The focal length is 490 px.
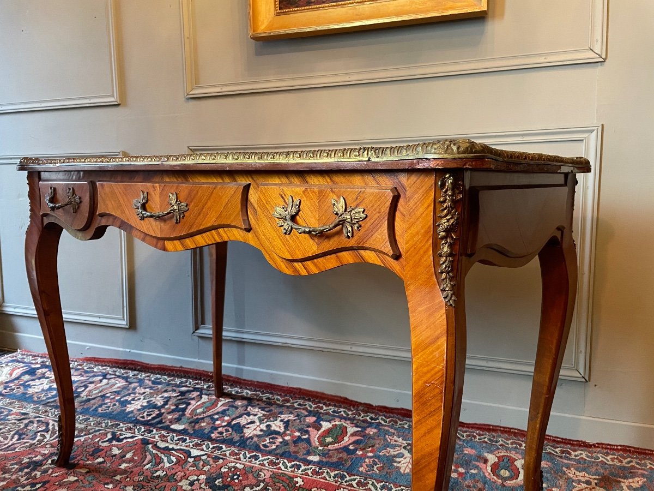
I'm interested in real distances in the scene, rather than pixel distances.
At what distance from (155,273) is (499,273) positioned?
1267 mm

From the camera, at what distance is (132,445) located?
1357 millimetres

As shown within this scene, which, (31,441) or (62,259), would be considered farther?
(62,259)

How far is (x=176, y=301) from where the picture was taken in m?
1.87

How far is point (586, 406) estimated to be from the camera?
1400 millimetres

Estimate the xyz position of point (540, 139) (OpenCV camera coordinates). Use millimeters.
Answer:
(593, -294, 1354)

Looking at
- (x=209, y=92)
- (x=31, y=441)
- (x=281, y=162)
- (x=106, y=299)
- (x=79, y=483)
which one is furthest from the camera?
(x=106, y=299)

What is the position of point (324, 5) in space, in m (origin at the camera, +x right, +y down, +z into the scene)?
(-0.01, -0.73, 1.49)

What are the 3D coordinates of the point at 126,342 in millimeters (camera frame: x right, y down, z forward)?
(-814, 395, 1984)

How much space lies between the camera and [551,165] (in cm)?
91

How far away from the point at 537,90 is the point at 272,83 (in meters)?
0.81

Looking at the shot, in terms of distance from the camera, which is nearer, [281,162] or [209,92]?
[281,162]

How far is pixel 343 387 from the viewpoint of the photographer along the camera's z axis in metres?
1.65

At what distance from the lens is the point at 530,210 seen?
0.88m

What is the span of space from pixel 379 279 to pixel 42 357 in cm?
151

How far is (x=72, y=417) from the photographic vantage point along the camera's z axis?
4.19 ft

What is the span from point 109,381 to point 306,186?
4.56ft

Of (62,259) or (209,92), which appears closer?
(209,92)

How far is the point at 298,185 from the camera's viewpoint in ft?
2.72

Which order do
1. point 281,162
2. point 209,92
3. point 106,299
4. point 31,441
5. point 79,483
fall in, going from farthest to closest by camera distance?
point 106,299 → point 209,92 → point 31,441 → point 79,483 → point 281,162

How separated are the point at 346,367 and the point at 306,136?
2.56 feet

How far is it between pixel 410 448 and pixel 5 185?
1982 millimetres

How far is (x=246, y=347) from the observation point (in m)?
1.79
